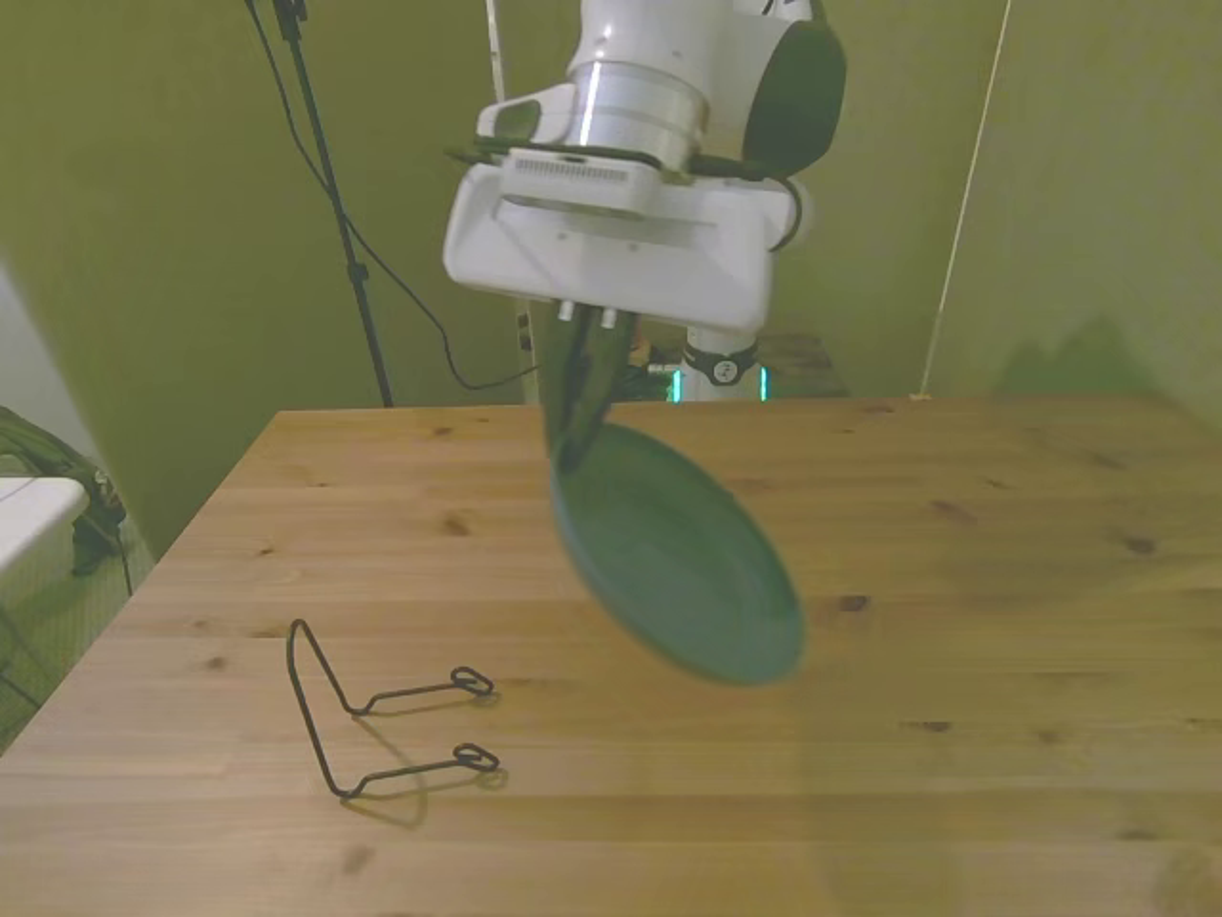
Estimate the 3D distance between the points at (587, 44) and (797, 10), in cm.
22.0
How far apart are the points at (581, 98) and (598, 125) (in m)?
0.02
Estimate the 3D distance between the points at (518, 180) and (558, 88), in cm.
5.5
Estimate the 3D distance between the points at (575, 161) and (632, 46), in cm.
6.6
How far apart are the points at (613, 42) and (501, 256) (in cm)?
13.0
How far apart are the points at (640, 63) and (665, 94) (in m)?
0.02
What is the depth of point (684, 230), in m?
0.41
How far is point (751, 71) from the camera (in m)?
0.47
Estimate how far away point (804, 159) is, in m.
0.50
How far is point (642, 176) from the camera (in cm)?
41.0
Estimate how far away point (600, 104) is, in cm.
39.5
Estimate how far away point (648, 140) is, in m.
0.40
